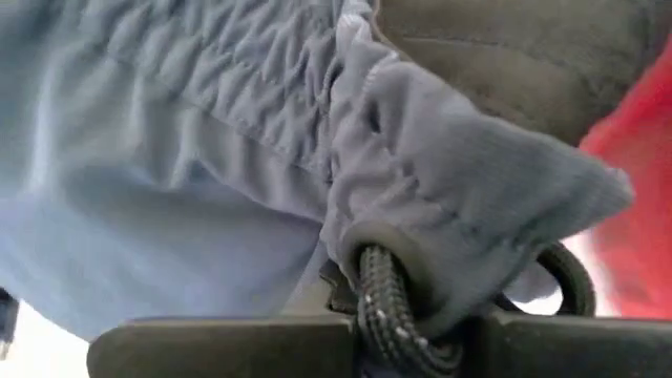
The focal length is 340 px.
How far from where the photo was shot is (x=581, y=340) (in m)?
0.035

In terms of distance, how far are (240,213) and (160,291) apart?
0.059m

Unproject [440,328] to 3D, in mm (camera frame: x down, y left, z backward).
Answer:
(25, -19, -61)

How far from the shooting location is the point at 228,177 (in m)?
0.151

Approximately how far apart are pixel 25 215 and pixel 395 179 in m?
0.193

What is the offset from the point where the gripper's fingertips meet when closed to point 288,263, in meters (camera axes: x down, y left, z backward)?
(0.014, 0.032, -0.042)

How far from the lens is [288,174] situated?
146 mm

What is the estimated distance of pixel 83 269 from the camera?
0.569 feet

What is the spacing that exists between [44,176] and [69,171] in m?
0.016

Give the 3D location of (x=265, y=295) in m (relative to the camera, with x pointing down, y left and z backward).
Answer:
(0.047, 0.032, -0.153)

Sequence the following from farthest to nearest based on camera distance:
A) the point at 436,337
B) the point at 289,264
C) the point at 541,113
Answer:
1. the point at 289,264
2. the point at 541,113
3. the point at 436,337

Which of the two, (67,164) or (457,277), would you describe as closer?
(457,277)

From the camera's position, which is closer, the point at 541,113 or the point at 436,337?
the point at 436,337

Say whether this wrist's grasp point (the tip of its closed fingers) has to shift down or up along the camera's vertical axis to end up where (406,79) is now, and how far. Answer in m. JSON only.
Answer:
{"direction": "up", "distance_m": 0.045}

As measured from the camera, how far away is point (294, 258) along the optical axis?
0.151 m

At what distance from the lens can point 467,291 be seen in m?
0.067

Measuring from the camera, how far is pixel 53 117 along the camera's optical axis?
17.0cm

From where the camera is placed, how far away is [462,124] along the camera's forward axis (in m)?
0.072

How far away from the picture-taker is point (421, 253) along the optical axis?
0.235 feet

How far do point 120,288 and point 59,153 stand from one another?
0.073 m

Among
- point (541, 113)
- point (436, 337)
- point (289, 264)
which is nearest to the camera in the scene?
point (436, 337)

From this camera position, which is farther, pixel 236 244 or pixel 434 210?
pixel 236 244

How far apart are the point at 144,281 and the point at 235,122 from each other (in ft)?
0.300

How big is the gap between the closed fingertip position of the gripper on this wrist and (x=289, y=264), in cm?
5.4

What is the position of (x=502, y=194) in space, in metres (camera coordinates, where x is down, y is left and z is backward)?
(0.001, -0.035, -0.072)

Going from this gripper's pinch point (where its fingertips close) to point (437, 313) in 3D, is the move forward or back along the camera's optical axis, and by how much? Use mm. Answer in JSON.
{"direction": "back", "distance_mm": 46}

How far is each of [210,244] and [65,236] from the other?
0.259 feet
